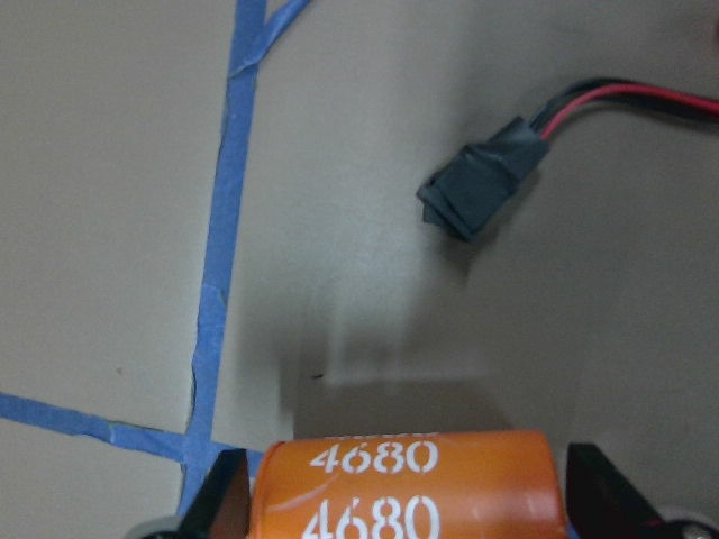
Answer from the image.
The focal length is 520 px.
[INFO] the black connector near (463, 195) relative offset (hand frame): 0.6 inches to the right; 3.1 inches up; 0.2 inches back.
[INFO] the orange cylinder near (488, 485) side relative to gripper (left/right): Right.
